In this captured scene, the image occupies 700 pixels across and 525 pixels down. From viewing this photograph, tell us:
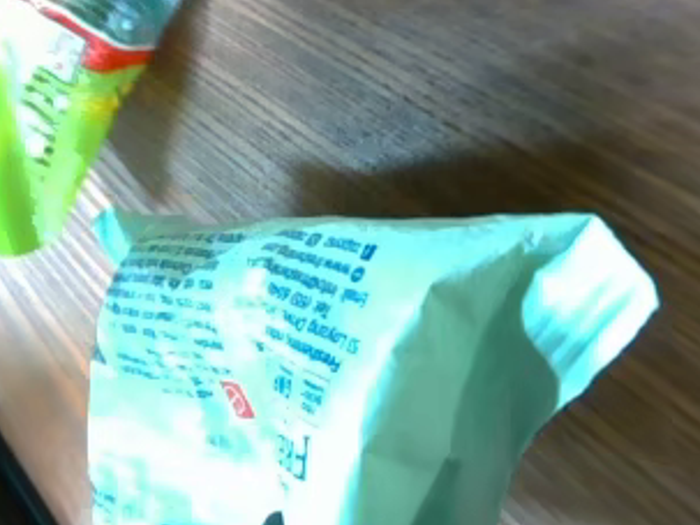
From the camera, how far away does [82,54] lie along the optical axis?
170 millimetres

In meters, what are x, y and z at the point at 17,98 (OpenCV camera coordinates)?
(-0.083, -0.041, 0.189)

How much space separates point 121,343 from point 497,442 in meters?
0.065

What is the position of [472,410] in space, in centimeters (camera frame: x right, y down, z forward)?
(1.2, 1.5, 7.4)

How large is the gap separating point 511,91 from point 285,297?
0.166ft

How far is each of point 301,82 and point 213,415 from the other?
0.071m

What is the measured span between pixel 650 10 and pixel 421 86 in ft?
0.133

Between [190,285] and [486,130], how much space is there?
0.051 m

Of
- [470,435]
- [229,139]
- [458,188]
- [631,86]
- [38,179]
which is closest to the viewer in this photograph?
[470,435]

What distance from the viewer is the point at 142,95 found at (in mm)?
195

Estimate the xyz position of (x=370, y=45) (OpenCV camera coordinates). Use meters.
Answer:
(0.004, -0.038, 0.131)

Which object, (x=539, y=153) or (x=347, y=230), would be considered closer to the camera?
(x=347, y=230)

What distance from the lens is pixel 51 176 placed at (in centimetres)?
19.6

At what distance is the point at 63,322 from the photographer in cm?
28.6

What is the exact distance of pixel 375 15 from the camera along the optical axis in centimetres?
12.8

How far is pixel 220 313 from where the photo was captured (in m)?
0.098

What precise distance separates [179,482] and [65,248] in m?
0.172

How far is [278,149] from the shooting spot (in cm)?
15.7

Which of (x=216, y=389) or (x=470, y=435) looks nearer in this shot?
(x=470, y=435)

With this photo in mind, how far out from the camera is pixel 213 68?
0.552 ft

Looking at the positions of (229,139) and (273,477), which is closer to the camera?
(273,477)

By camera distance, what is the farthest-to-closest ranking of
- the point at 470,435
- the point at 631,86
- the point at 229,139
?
the point at 229,139
the point at 631,86
the point at 470,435

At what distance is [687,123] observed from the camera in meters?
0.093
